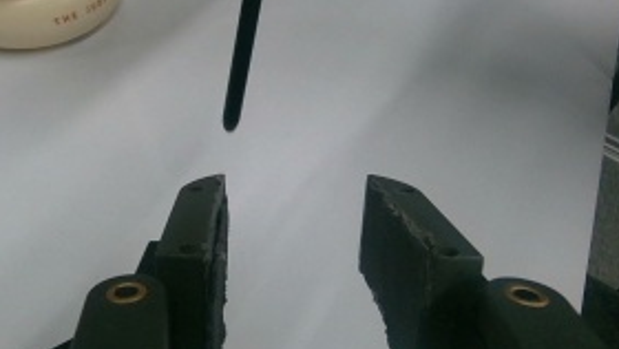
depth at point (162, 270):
7 cm
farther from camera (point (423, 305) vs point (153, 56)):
point (153, 56)
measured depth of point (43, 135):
21 cm
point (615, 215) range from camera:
128 cm
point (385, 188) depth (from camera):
10 cm
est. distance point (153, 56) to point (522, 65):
23 cm
